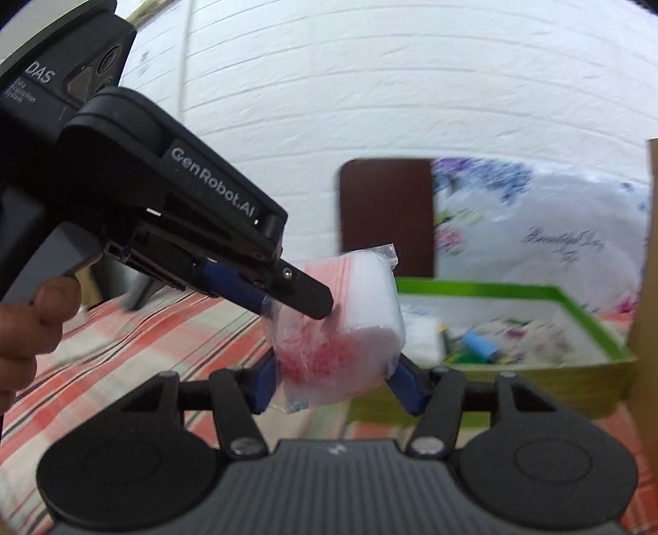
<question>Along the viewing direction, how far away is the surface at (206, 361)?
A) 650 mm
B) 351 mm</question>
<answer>B) 351 mm</answer>
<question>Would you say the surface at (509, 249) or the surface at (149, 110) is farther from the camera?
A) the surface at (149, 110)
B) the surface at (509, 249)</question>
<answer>B) the surface at (509, 249)</answer>
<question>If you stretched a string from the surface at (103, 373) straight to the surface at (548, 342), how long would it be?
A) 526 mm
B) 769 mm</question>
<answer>A) 526 mm</answer>
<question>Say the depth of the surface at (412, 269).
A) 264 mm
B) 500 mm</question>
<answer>B) 500 mm</answer>
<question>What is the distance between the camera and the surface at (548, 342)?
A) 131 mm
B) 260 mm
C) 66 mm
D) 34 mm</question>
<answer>B) 260 mm</answer>
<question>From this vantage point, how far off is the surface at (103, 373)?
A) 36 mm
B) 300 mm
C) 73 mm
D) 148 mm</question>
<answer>B) 300 mm</answer>
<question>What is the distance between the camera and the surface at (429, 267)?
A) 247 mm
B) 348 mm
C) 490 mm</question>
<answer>C) 490 mm</answer>
